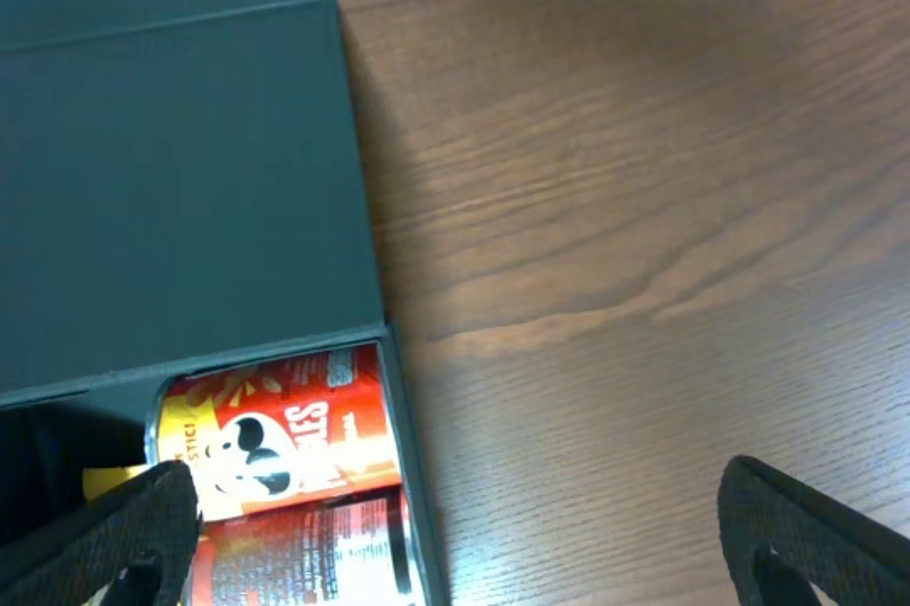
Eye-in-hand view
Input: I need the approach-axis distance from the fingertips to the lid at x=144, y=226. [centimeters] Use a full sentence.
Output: The gripper's remaining advance to be level with the lid at x=144, y=226 is 14.9 cm.
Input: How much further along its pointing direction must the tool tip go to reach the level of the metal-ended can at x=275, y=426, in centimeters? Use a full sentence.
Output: Only counting the approach direction, the metal-ended can at x=275, y=426 is forward of the fingertip plane by 11.0 cm.
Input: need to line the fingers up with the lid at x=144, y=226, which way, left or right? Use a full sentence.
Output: To line up with the lid at x=144, y=226, the gripper must shift left.
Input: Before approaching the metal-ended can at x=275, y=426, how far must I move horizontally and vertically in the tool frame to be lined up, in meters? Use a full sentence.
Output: The gripper should go 0.072 m to the left and 0.069 m down.
